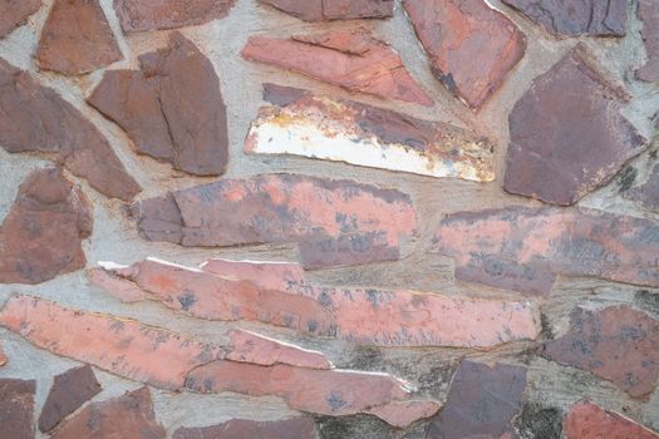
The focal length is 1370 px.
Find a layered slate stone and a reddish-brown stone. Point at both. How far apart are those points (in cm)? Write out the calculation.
Layered slate stone: at (284, 217), depth ≈ 169.8 cm
Reddish-brown stone: at (342, 62), depth ≈ 169.3 cm
Gap across the image ≈ 20.5 cm
Depth gap = 169.8 - 169.3 = 0.5 cm
Total distance = √(gap across the image² + depth gap²) = √(20.5² + 0.5²) = 20.5 cm
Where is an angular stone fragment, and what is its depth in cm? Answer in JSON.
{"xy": [365, 137], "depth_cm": 170.2}
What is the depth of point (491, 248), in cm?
173.5
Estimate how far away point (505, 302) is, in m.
1.745
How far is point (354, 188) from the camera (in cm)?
170.8
